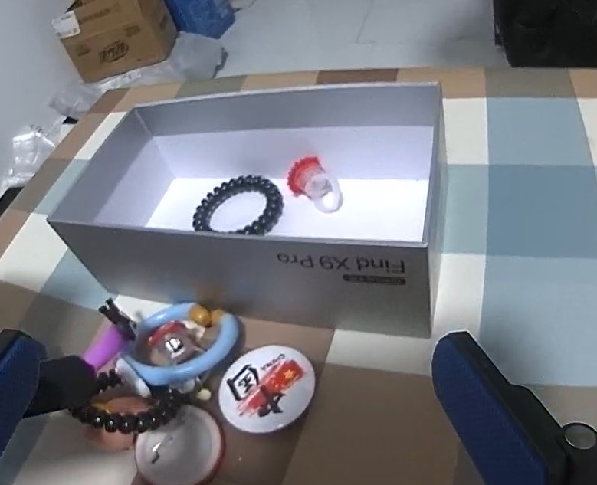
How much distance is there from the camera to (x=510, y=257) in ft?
0.680

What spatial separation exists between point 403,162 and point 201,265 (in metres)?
0.120

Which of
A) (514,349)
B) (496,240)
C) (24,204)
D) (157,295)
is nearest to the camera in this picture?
(514,349)

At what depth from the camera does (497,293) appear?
0.648ft

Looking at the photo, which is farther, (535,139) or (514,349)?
(535,139)

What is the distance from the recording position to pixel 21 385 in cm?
8.9

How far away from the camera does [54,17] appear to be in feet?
3.511

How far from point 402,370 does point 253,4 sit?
5.229ft

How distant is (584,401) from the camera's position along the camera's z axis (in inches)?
6.09

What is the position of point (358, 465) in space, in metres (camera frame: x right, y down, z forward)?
(0.025, 0.086, 0.167)

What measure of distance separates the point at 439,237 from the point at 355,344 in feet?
0.189

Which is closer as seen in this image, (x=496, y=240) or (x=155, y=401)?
(x=155, y=401)

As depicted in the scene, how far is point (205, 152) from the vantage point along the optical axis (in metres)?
0.280

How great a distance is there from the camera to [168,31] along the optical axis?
3.702 ft

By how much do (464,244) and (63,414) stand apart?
21.5 cm

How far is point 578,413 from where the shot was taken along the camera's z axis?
0.501 ft

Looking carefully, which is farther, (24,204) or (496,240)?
(24,204)

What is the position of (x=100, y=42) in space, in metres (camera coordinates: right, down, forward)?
(-0.498, -0.506, 1.047)

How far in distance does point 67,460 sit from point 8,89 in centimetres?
112.0

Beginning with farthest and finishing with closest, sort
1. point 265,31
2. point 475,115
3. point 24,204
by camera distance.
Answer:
1. point 265,31
2. point 24,204
3. point 475,115

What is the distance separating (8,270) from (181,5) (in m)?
1.145

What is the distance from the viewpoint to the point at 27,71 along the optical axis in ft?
3.380

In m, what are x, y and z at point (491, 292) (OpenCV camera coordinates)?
(0.087, 0.023, 0.199)
